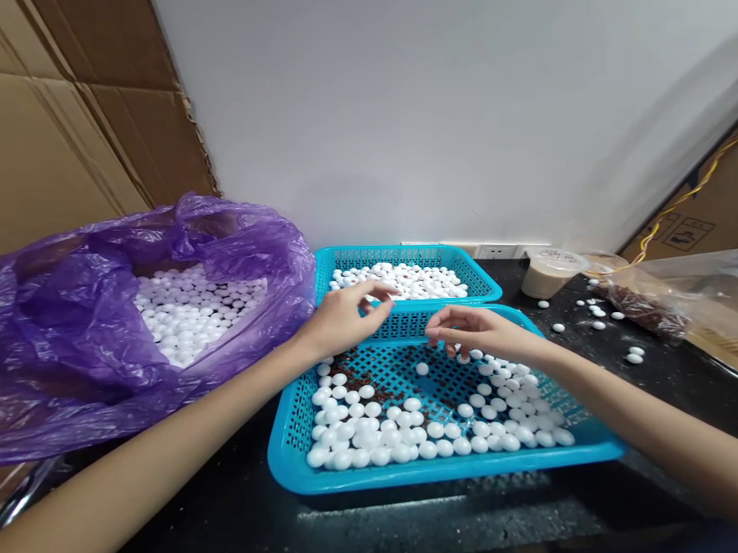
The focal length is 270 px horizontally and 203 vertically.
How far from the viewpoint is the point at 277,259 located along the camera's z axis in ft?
1.17

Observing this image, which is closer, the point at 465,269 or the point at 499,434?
the point at 499,434

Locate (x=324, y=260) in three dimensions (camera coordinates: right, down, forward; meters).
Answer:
(-0.077, -0.038, 0.484)

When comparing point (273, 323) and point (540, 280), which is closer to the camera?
point (273, 323)

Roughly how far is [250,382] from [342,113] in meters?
0.56

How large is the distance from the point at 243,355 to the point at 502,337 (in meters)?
0.25

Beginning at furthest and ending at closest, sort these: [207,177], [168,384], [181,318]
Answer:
1. [207,177]
2. [181,318]
3. [168,384]

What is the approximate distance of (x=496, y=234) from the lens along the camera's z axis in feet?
1.88

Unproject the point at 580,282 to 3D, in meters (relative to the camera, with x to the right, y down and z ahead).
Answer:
(0.432, 0.016, 0.520)

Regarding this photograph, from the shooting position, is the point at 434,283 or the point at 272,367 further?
the point at 434,283

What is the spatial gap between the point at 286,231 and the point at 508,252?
0.50m

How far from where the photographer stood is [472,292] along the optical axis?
1.456 feet

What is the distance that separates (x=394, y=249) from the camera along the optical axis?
522 millimetres

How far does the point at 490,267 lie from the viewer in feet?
1.90

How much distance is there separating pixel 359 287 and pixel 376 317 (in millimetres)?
44

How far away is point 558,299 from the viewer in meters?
0.47

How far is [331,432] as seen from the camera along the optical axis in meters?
0.25

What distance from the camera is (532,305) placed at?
18.09 inches

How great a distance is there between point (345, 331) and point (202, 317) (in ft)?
0.80

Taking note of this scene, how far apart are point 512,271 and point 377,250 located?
304 millimetres

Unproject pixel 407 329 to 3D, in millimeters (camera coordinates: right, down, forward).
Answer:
(53, 95, 368)

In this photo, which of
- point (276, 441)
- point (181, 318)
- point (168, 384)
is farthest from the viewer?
point (181, 318)

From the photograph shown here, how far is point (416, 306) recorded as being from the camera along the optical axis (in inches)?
15.10
